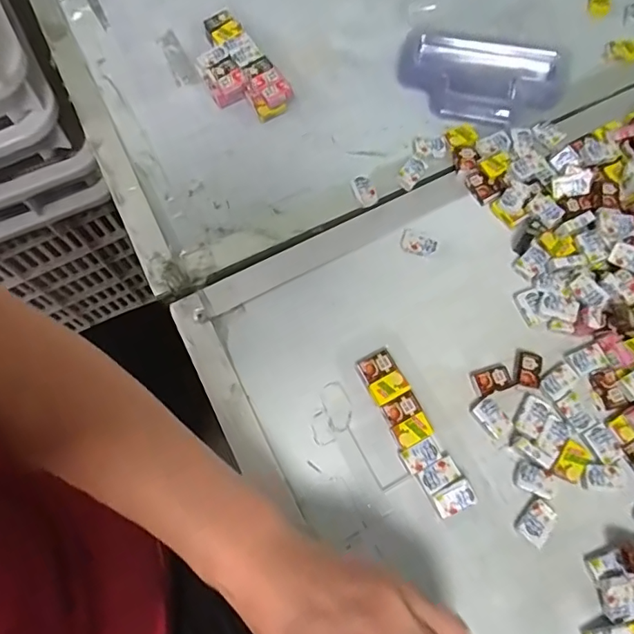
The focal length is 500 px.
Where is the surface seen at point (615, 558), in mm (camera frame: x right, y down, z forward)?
(188, 152, 316)

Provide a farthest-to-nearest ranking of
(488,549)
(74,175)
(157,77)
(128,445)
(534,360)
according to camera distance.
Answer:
(74,175) → (157,77) → (534,360) → (488,549) → (128,445)

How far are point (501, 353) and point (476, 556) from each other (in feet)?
0.456

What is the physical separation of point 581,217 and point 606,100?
146 millimetres

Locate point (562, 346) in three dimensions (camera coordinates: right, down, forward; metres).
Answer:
(0.182, 0.022, 0.370)

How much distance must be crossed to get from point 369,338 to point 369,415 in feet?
0.186

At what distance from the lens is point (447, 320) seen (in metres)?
0.373

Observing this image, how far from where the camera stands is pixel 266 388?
36.8cm

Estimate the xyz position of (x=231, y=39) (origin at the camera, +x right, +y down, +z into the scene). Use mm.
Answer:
(-78, -251, 452)

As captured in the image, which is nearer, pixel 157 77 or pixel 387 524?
pixel 387 524

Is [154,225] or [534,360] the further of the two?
[154,225]

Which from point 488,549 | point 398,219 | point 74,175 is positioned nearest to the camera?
point 488,549

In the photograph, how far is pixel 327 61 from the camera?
1.529 feet

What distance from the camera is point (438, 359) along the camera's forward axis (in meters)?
0.365

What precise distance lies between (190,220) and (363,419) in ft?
0.700

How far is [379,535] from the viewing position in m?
0.331

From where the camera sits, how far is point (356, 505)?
33.7 centimetres

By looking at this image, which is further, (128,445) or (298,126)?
(298,126)

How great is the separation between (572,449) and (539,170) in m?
0.217

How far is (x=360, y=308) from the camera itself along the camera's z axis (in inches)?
15.01

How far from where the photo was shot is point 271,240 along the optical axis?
0.404 m

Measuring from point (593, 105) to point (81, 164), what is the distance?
0.545 metres

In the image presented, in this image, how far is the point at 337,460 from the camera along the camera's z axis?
13.64 inches
